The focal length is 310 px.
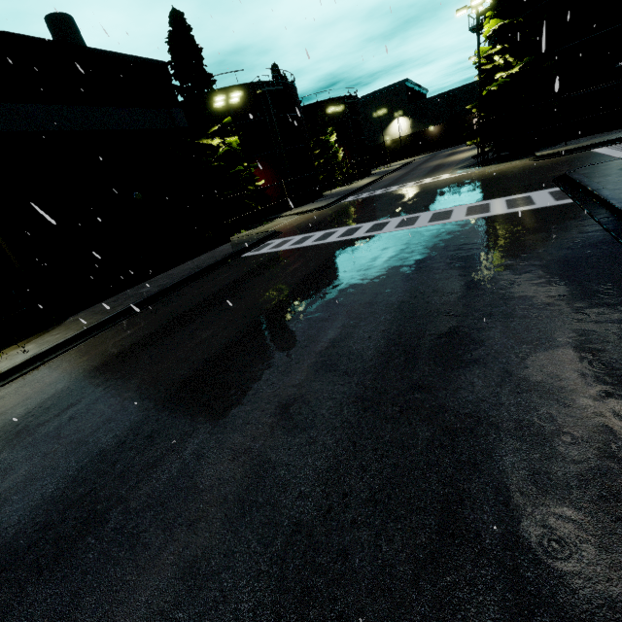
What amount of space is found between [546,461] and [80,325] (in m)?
14.3

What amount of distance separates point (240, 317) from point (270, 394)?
4.04 metres

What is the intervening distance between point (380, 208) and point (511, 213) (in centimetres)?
955

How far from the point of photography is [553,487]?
2791mm

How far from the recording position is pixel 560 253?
7.02 metres

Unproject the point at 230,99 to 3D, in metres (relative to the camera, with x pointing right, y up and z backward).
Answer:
(-6.41, 16.90, -24.86)

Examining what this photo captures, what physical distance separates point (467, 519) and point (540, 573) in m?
0.56

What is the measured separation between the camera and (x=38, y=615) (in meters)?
2.98

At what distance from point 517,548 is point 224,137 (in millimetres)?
31182

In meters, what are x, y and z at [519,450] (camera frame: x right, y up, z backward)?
(2.13, -1.43, -3.18)

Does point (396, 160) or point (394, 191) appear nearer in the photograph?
point (394, 191)

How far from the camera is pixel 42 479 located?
4.77 meters

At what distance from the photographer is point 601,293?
5215 mm

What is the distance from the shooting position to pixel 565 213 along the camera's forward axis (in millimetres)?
9367

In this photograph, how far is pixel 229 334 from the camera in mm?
7875

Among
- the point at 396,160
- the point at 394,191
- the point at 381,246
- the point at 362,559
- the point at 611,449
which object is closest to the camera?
the point at 362,559

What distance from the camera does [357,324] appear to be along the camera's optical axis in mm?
6566

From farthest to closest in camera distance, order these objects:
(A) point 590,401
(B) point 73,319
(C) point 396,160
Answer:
1. (C) point 396,160
2. (B) point 73,319
3. (A) point 590,401

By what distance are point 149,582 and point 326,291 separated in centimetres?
696

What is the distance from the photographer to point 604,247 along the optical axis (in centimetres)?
670

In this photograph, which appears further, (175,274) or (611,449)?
(175,274)

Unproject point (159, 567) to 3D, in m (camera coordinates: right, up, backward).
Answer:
(-1.50, -2.55, -3.09)

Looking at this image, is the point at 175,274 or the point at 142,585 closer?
the point at 142,585
